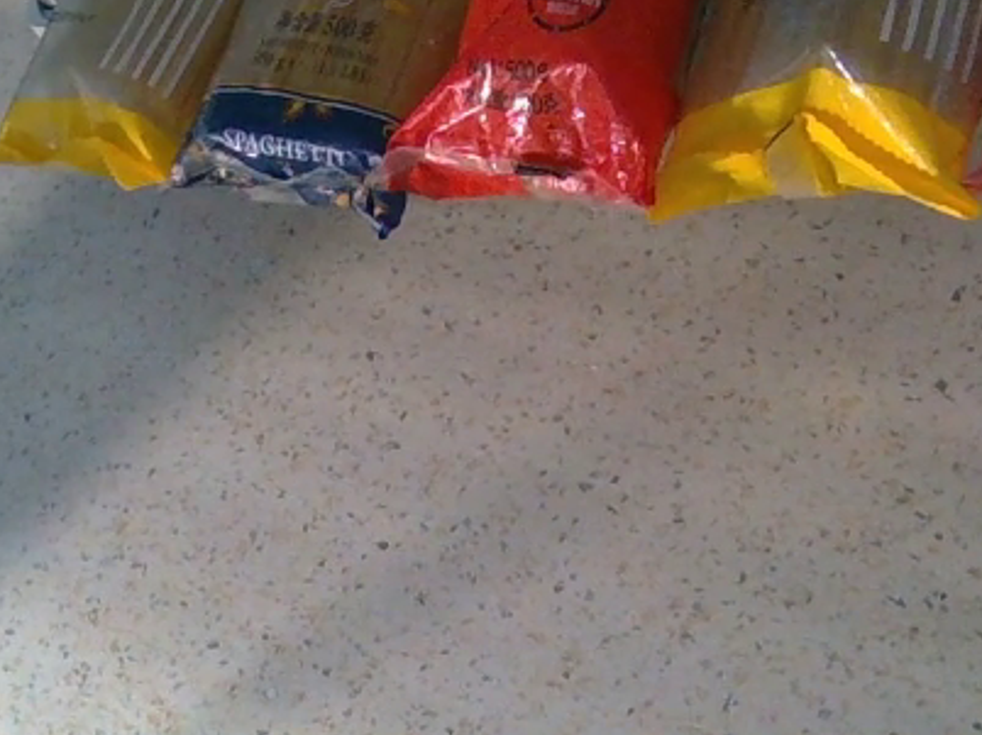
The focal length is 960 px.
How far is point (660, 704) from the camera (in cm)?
28.1
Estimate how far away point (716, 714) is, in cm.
27.5
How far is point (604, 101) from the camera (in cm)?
23.4
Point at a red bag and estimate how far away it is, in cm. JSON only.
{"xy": [560, 106], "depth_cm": 24.2}
